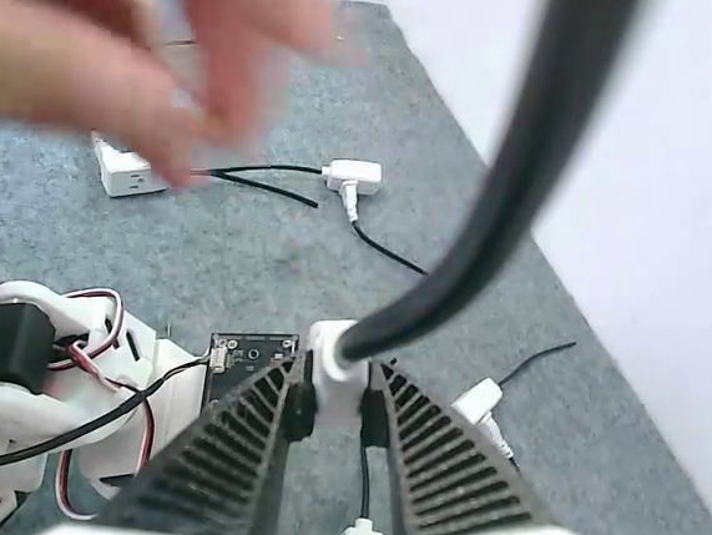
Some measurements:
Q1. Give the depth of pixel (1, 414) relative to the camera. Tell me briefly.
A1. Depth: 20.1 centimetres.

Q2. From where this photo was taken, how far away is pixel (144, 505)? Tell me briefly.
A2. Approximately 8.1 centimetres.

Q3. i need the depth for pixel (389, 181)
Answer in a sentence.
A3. I'd estimate 56.6 centimetres.

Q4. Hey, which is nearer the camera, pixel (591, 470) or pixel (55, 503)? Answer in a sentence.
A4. That's pixel (55, 503).

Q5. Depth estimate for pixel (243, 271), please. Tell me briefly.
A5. 45.2 centimetres from the camera.

